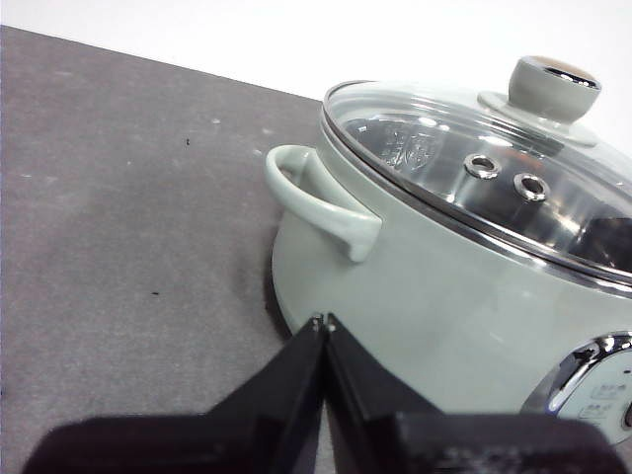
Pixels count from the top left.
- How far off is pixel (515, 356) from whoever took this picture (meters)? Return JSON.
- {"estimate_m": 0.198}
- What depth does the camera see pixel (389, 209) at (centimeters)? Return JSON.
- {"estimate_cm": 20.4}
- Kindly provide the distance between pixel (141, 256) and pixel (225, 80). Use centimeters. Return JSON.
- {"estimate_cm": 45.6}
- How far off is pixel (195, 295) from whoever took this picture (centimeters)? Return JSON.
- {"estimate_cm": 30.6}
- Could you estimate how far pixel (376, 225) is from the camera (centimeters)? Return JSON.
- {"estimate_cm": 20.8}
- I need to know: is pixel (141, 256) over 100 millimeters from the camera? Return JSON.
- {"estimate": true}
